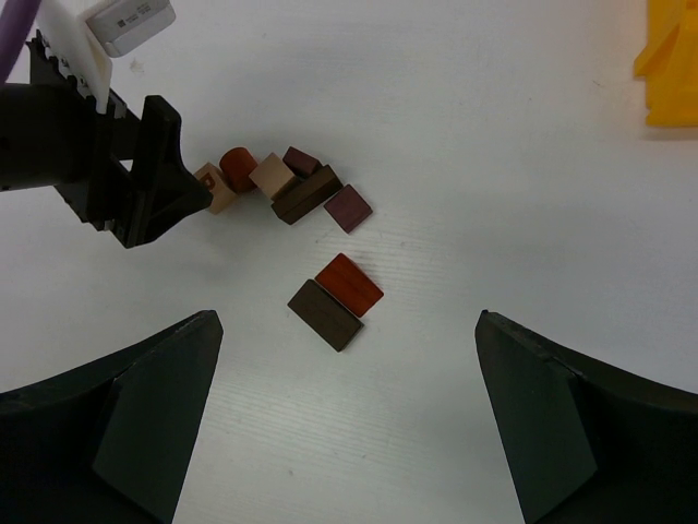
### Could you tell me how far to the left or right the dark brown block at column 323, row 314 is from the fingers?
Left 0.7 inches.

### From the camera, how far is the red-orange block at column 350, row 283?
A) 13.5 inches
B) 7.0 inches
A

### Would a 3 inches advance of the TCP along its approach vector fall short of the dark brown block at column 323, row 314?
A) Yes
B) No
A

